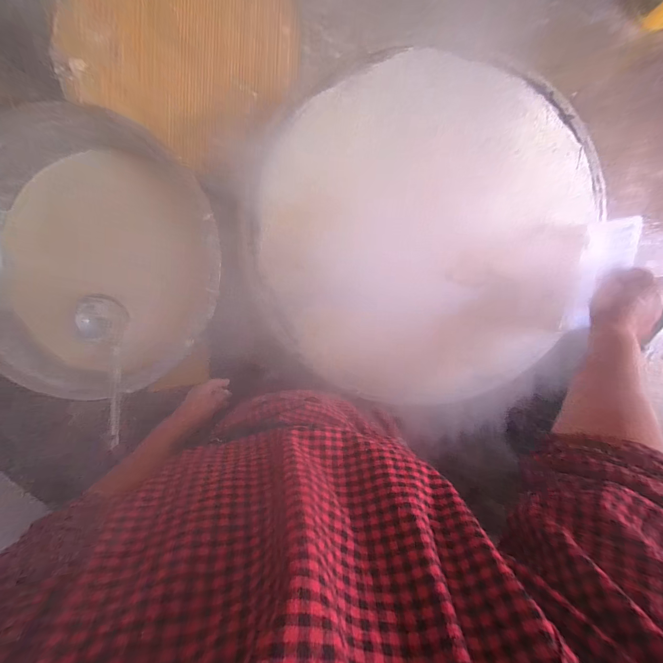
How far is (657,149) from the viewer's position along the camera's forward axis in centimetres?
117.0

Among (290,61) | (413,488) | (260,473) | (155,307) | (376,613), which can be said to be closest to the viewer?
(376,613)

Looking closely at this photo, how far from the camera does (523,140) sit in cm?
47.9

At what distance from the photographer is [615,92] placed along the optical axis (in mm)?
1157

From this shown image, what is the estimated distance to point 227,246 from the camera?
0.54 metres

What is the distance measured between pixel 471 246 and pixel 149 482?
0.54 metres

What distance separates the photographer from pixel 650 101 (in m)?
1.13

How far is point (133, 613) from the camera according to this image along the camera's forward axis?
0.13 meters

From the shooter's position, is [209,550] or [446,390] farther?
[446,390]

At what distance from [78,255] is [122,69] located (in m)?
0.45

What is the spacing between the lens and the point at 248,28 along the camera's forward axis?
2.142ft

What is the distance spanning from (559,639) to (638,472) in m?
0.18

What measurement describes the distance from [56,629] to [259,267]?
457 mm

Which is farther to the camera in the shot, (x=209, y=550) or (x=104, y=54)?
(x=104, y=54)

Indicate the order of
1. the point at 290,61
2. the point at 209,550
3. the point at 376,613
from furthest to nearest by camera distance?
the point at 290,61, the point at 209,550, the point at 376,613

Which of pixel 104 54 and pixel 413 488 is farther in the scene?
pixel 104 54

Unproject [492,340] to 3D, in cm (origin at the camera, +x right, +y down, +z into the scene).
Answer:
(29.8, 1.6, 52.6)

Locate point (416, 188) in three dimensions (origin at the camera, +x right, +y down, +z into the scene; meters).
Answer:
(0.152, -0.253, 0.502)

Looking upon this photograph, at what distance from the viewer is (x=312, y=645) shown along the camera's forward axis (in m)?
0.10

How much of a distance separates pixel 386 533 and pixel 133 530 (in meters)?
0.16

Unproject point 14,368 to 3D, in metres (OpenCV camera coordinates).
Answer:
(-0.627, 0.073, 0.560)

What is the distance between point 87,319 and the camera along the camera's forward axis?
0.63 metres

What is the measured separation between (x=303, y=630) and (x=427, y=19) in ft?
6.23
